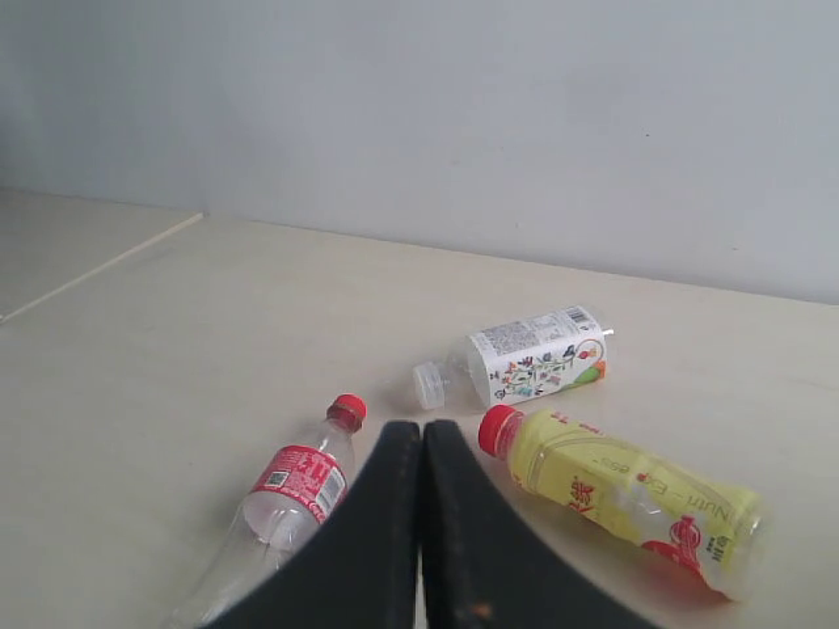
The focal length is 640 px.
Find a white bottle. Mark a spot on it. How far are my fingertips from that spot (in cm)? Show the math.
Where the fingertips would meet: at (425, 470), depth ~ 12.0 cm
White bottle: at (519, 361), depth ~ 56.0 cm
Ahead = object depth - fingertip depth = 56.0 - 12.0 = 44.0 cm
Right of the fingertips ~ 8.8 cm
Down from the fingertips ~ 2.9 cm
Total distance = sqrt(ahead**2 + right**2 + down**2) = sqrt(44.0**2 + 8.8**2 + 2.9**2) = 45.0 cm
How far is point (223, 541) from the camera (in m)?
0.500
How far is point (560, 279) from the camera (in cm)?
78.2
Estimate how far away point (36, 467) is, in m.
0.606
